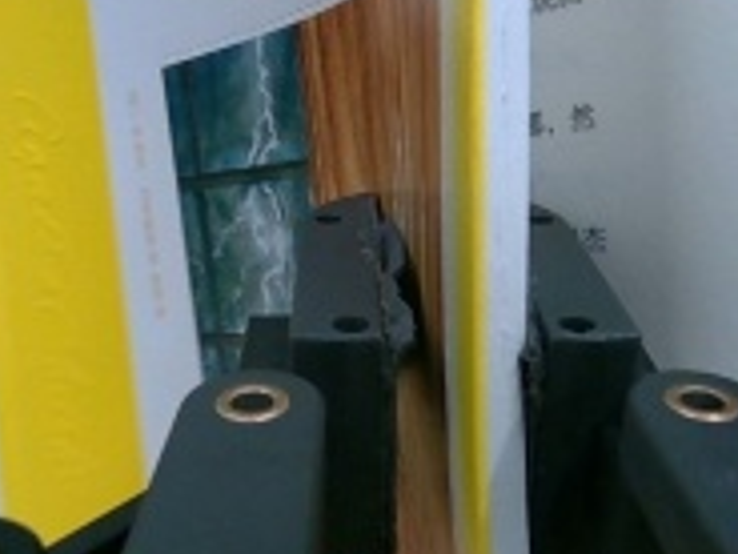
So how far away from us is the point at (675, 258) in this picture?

114 millimeters

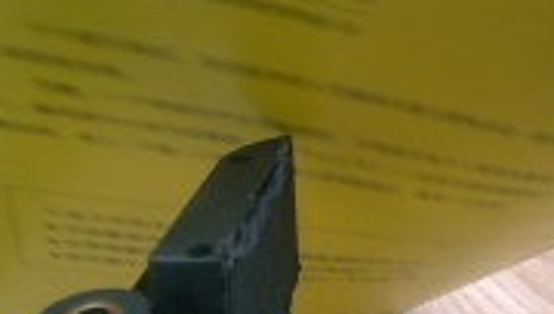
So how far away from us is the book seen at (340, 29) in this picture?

105 millimeters

